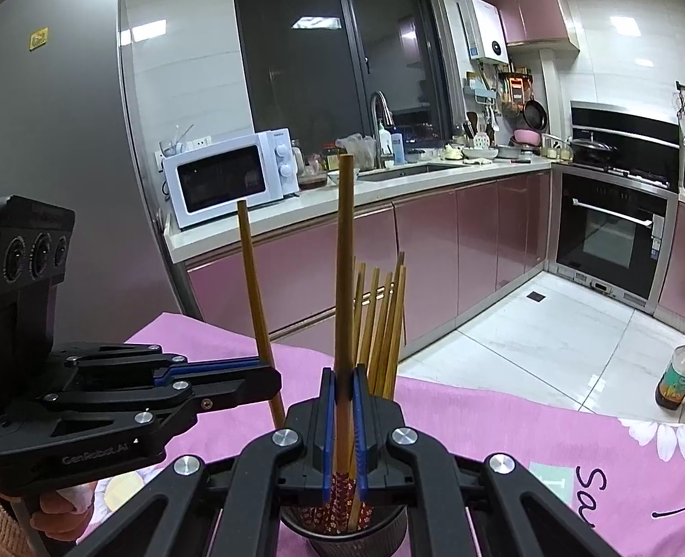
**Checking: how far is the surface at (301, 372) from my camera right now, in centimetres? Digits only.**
37.2

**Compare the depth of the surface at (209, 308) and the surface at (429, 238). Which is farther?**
surface at (429, 238)

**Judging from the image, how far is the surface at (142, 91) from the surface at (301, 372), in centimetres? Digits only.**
129.8

